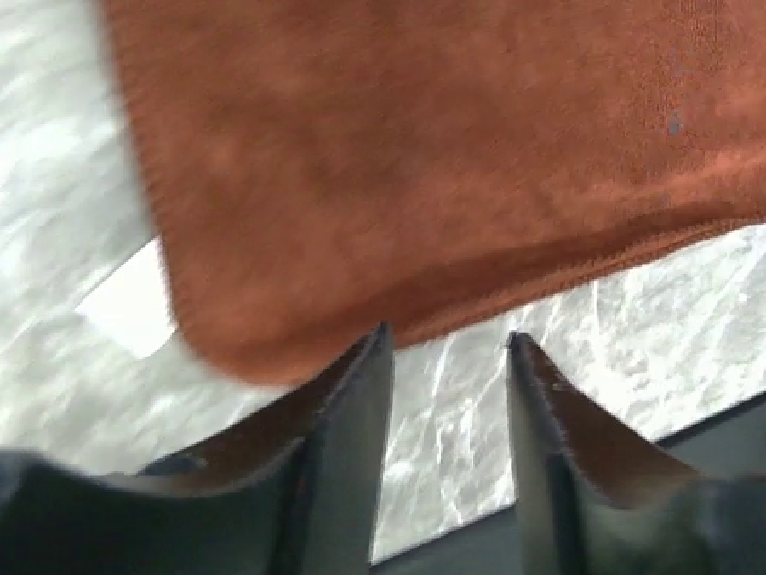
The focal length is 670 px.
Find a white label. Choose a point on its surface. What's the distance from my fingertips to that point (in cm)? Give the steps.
Where the fingertips would meet: pixel (449, 343), depth ≈ 14.9 cm
White label: pixel (128, 307), depth ≈ 19.9 cm
Forward = object depth − fingertip depth = 19.9 − 14.9 = 5.0 cm
Right of the fingertips ≈ -9.8 cm
Down from the fingertips ≈ -0.5 cm
Straight-line distance = √(forward² + right² + down²) = √(5.0² + (-9.8)² + (-0.5)²) = 11.0 cm
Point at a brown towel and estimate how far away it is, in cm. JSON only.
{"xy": [438, 89], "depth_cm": 21.0}
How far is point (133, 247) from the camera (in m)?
0.193
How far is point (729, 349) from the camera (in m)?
0.356
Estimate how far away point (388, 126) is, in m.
0.208
